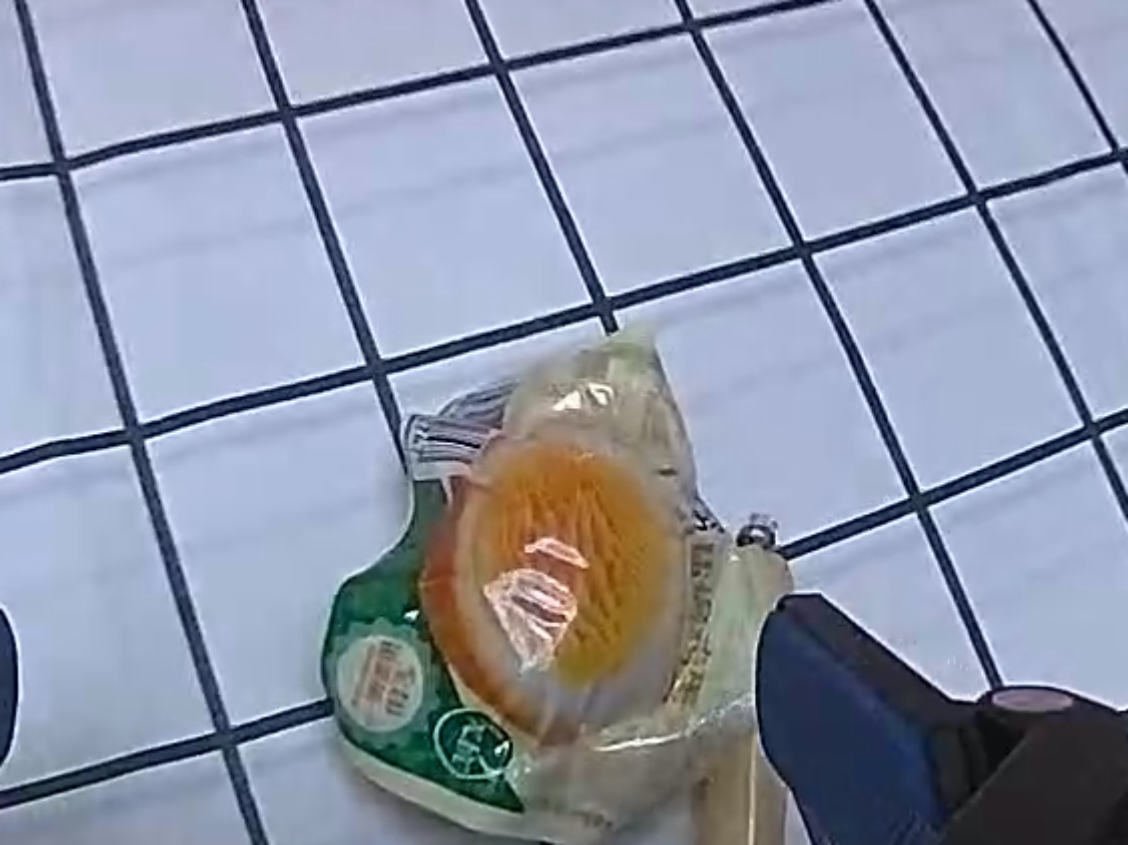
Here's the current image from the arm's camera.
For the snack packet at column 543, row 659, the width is five centimetres.
